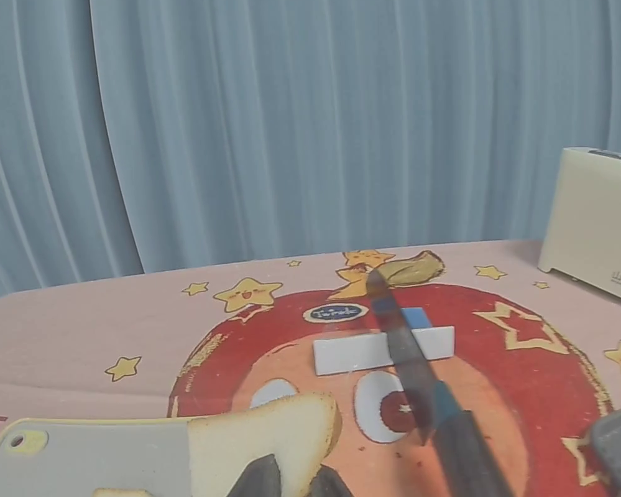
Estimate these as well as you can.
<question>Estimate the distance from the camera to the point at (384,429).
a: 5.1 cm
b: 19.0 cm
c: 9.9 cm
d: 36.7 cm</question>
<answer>b</answer>
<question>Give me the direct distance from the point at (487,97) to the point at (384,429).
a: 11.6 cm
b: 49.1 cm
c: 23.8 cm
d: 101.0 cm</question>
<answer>d</answer>
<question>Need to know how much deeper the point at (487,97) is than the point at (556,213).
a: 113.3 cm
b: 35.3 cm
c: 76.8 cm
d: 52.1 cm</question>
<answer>d</answer>
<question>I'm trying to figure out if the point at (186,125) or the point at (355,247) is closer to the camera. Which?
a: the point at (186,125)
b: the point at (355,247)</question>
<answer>a</answer>
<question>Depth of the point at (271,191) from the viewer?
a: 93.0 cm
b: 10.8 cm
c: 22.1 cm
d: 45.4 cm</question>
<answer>a</answer>
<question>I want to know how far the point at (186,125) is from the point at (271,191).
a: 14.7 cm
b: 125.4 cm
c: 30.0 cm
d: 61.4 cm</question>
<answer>c</answer>
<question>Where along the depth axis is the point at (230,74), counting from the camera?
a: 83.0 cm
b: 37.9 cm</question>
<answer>a</answer>
